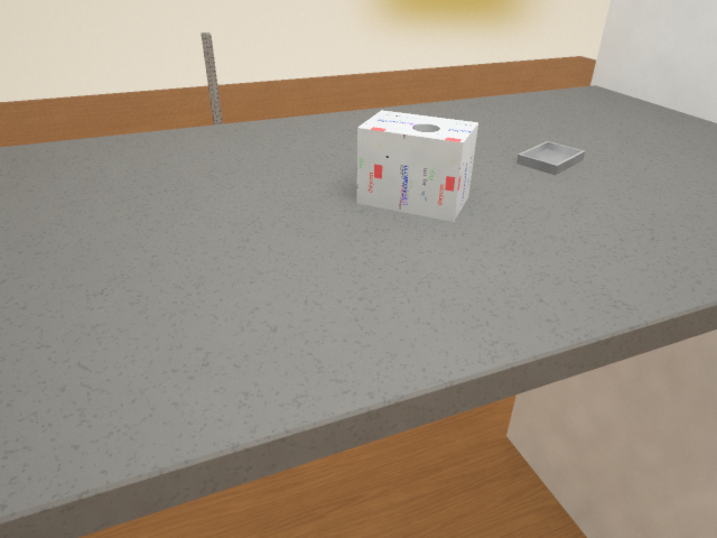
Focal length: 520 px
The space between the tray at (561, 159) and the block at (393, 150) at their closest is 11.3 cm.
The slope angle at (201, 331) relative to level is 0 degrees.
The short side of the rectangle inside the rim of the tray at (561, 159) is 4.2 cm.
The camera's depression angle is 32 degrees.
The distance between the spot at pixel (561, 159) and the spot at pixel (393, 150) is 24.3 cm.
